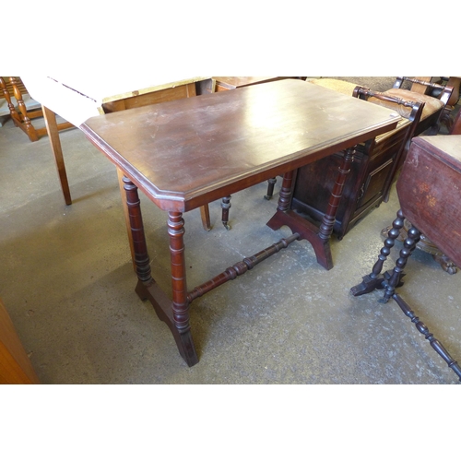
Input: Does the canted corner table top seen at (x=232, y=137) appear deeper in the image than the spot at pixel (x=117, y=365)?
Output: No.
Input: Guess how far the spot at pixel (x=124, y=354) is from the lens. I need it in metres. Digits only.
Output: 1.53
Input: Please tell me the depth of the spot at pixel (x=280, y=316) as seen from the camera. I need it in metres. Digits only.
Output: 1.68
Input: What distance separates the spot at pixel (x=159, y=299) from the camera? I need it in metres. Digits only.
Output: 1.57
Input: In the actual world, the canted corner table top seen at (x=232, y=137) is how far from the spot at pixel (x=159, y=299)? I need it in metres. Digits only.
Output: 0.61
